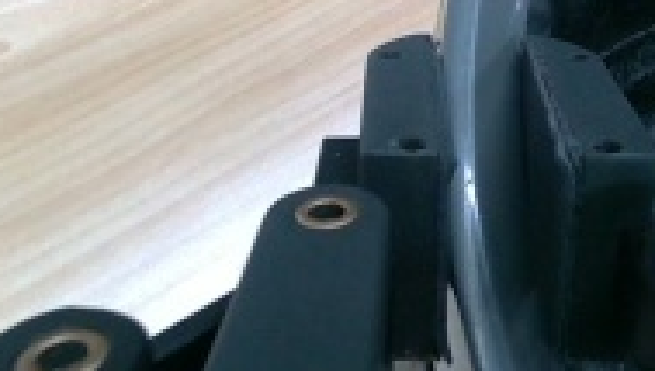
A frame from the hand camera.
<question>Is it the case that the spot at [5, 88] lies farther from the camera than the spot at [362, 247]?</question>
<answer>Yes</answer>
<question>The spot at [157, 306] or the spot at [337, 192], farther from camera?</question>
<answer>The spot at [157, 306]</answer>
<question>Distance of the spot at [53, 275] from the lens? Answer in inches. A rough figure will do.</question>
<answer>15 in</answer>
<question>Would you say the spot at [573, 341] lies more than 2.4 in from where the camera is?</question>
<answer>Yes</answer>
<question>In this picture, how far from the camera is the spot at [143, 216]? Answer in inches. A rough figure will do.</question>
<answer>15 in</answer>
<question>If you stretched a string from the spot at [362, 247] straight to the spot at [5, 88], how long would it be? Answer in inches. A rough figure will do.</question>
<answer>15 in</answer>
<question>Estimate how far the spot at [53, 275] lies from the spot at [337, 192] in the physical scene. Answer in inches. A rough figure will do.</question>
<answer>13 in</answer>
